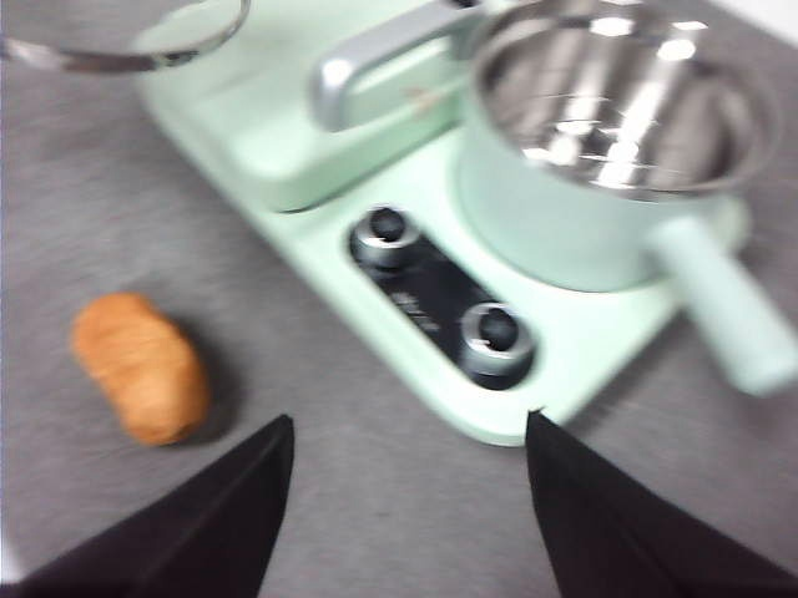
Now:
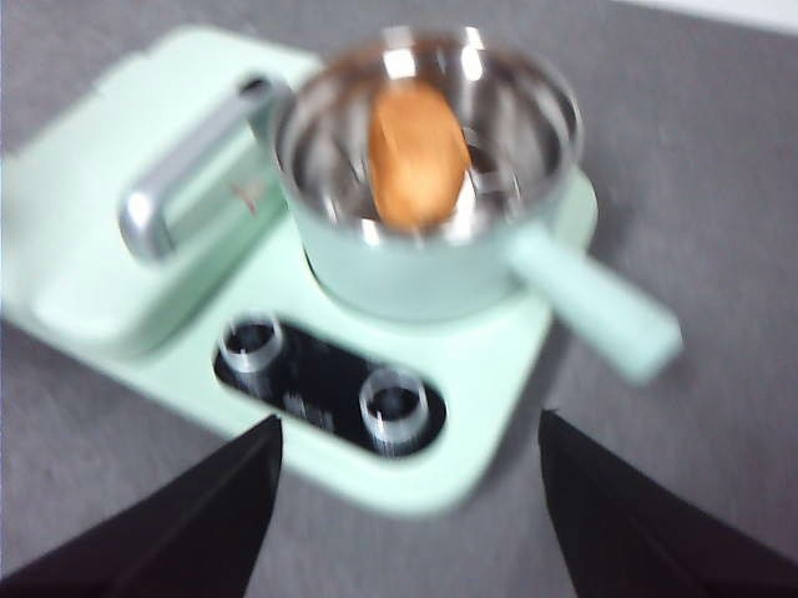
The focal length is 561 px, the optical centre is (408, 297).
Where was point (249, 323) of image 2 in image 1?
[387, 217]
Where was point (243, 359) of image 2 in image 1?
[373, 245]
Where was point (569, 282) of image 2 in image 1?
[714, 279]
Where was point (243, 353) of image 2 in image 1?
[374, 240]
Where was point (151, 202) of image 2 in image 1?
[348, 73]
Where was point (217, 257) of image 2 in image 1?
[377, 147]
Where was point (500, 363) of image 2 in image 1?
[603, 338]
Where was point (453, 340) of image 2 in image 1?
[564, 301]
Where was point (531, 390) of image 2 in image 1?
[612, 380]
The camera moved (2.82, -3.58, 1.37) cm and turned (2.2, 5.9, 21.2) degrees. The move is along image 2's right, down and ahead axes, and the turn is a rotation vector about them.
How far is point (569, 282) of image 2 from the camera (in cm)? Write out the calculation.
In image 1: (714, 279)
Lens distortion: small
Without the rotation = (714, 279) rotated by (-2.2, -5.9, -21.2) degrees = (621, 207)
Shift in y = 207 - 282 = -75 px
Pixels from centre = 207 - 297 = -90 px
Depth = (focal length × move down - pixels from centre × move ahead) / shift = (561 × (-3.58) - (-90) × 1.37) / (-75) = (-2008.38 - (-123.3)) / (-75) = -1885.08 / (-75) = 25.1 cm
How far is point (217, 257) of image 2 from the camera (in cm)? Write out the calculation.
In image 1: (377, 147)
Lens distortion: small
Without the rotation = (377, 147) rotated by (-2.2, -5.9, -21.2) degrees = (271, 199)
Shift in y = 199 - 257 = -58 px
Pixels from centre = 199 - 297 = -98 px
Depth = (focal length × move down - pixels from centre × move ahead) / shift = (561 × (-3.58) - (-98) × 1.37) / (-58) = (-2008.38 - (-134.26)) / (-58) = -1874.12 / (-58) = 32.3 cm
